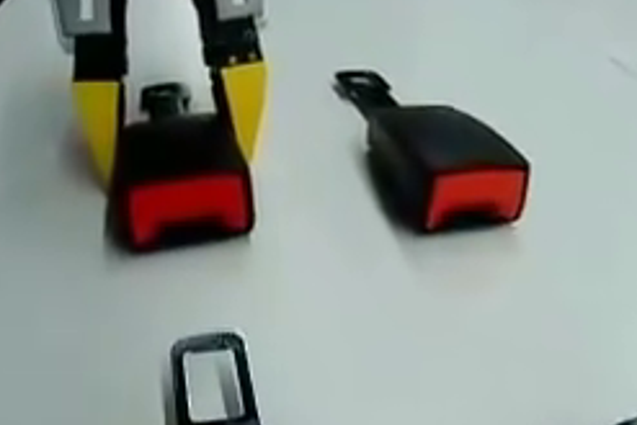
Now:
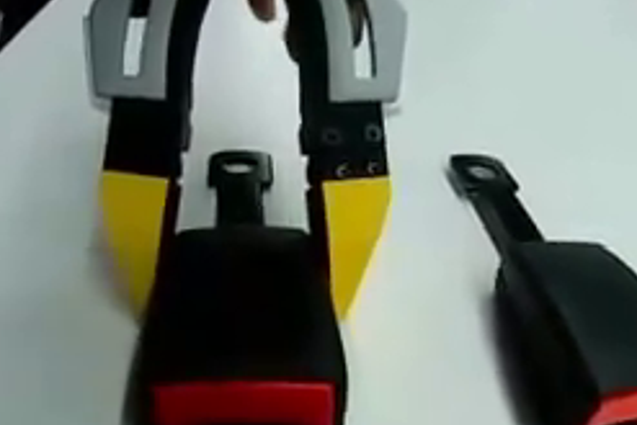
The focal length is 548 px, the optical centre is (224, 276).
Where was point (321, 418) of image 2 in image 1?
[237, 205]
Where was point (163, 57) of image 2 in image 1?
[107, 6]
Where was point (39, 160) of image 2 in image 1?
[14, 113]
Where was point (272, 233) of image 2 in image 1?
[192, 118]
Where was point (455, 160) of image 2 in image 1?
[339, 76]
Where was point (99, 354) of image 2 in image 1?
[77, 212]
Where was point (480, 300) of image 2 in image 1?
[358, 157]
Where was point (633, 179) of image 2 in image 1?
[499, 80]
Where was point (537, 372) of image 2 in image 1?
[396, 182]
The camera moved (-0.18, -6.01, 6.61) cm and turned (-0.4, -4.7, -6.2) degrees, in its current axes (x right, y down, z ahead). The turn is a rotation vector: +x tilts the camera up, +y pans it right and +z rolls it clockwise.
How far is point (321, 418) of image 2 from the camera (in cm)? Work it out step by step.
Same point in image 1: (237, 205)
Lens distortion: small
Without the rotation = (237, 205) rotated by (0.4, 4.7, 6.2) degrees = (290, 205)
Disparity in y = 205 − 418 = -213 px
Pixels from centre = 205 − 276 = -71 px
Depth = (focal length × move down − pixels from centre × move ahead) / disparity = (548 × (-6.01) − (-71) × 6.61) / (-213) = (-3293.48 − (-469.31)) / (-213) = -2824.17 / (-213) = 13.3 cm
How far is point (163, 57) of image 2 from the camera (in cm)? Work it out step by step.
Same point in image 1: (107, 6)
Lens distortion: too large to triangulate
Depth ≈ 15.2 cm
